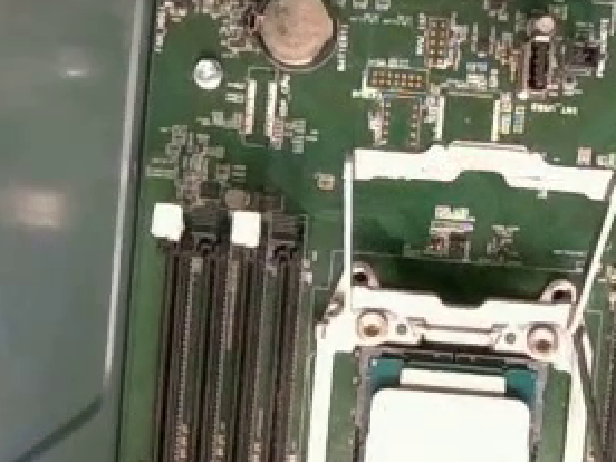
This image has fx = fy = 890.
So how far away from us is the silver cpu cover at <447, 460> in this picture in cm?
about 23.6 cm
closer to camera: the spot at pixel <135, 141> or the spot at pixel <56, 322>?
the spot at pixel <56, 322>
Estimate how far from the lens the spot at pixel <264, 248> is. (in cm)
about 24.0 cm
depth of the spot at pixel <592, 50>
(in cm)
about 22.7 cm
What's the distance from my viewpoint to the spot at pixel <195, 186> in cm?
about 24.9 cm
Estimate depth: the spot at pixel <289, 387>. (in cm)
about 24.7 cm
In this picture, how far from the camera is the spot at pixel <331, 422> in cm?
about 24.7 cm
